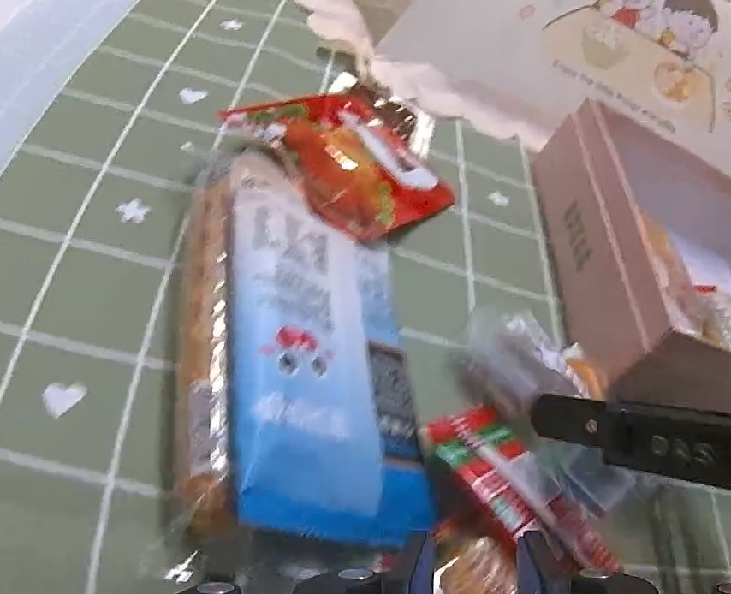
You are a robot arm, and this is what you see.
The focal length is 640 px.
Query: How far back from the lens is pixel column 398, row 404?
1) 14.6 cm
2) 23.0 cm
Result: 2
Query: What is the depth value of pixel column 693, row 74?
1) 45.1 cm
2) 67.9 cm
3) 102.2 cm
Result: 1
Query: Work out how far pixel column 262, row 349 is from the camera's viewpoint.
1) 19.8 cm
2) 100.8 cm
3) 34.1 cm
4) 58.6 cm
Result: 1
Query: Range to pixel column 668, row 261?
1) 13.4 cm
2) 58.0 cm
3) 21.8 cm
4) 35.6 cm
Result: 4
